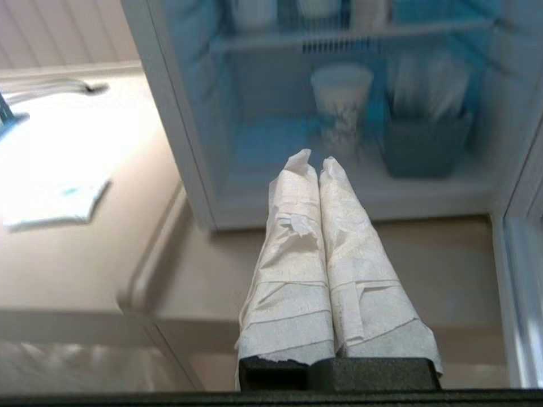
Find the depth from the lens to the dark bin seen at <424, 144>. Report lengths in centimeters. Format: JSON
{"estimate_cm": 38.8}
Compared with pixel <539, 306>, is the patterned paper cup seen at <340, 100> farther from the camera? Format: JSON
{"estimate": true}
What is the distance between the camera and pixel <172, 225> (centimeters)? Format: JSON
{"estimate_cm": 46.3}
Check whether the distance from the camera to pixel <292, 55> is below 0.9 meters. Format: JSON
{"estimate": true}
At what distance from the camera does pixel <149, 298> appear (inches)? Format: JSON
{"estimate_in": 15.8}
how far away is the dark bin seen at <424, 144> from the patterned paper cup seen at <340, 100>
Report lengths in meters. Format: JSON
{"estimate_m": 0.112}
